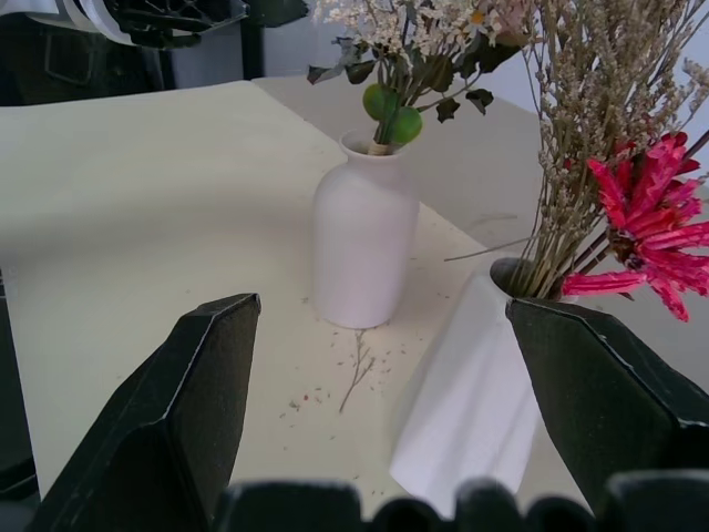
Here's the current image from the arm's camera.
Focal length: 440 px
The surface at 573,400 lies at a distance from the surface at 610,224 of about 8.7 cm.
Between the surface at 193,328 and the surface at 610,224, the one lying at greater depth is the surface at 610,224.
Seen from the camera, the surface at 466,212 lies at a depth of 50.6 cm.
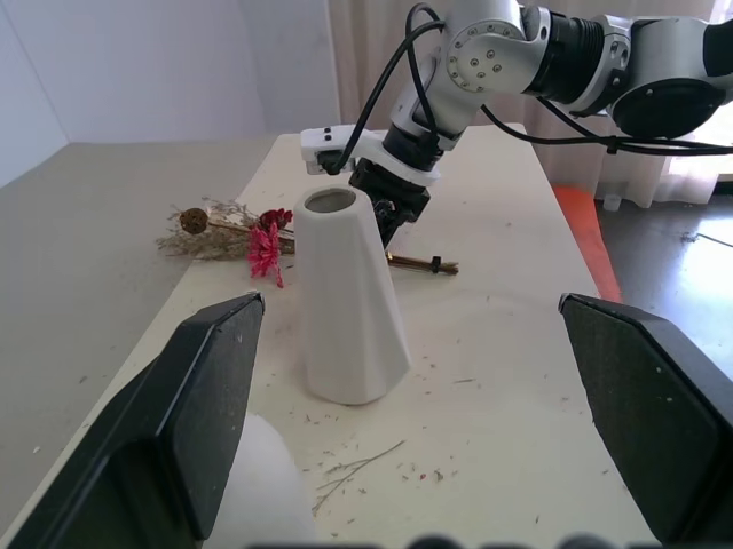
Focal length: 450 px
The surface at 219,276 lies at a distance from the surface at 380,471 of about 26.4 cm.
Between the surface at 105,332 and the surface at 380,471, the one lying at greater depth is the surface at 105,332.
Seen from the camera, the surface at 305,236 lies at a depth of 24.9 cm.
